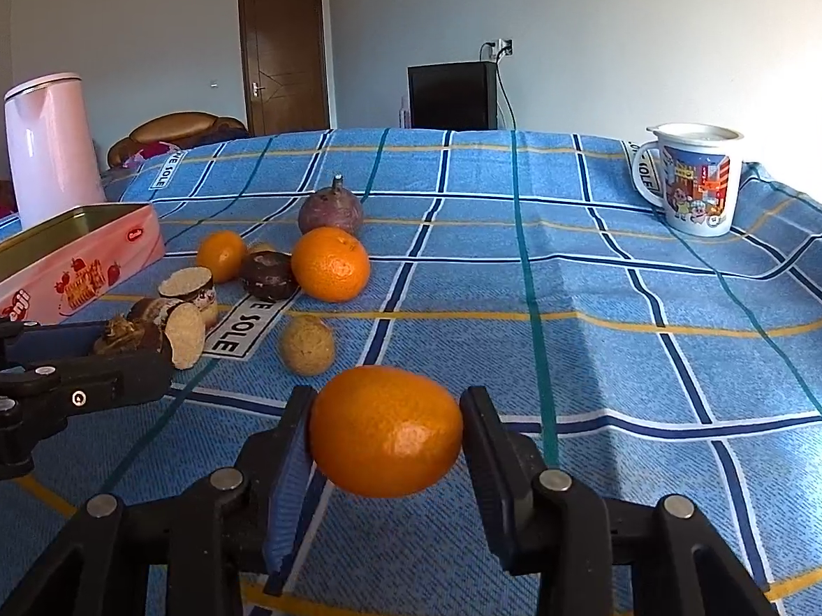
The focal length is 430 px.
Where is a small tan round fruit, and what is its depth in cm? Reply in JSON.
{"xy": [309, 339], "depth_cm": 18.2}
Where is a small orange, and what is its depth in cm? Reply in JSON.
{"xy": [220, 254], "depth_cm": 27.8}
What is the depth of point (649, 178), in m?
0.403
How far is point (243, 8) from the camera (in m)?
3.593
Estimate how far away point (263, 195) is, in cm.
47.4
